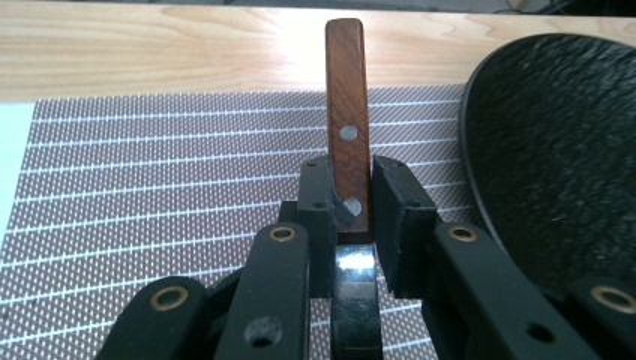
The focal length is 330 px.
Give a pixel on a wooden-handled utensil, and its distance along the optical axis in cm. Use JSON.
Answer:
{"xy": [345, 96], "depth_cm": 10.7}

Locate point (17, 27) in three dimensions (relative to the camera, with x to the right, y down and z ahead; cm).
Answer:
(-17.9, -9.1, 19.3)

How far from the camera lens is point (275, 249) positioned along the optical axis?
0.223 feet

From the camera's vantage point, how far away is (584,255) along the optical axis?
141mm

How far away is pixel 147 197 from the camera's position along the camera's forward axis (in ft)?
0.440

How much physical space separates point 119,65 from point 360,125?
0.550 ft

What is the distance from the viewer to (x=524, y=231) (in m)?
0.136

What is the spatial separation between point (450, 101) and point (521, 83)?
37mm

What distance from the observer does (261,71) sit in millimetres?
207

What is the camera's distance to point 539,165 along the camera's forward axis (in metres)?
0.161

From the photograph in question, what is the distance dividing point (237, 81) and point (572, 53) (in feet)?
0.662

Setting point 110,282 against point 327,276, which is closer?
point 327,276

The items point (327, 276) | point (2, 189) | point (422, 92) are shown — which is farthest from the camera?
point (422, 92)

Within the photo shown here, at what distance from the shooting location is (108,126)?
14.6 centimetres

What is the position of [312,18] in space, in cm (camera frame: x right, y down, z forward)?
(-0.4, -11.8, 23.8)

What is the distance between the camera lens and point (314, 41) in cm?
22.7

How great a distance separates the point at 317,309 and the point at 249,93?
11.1 cm

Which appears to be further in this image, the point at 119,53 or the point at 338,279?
the point at 119,53
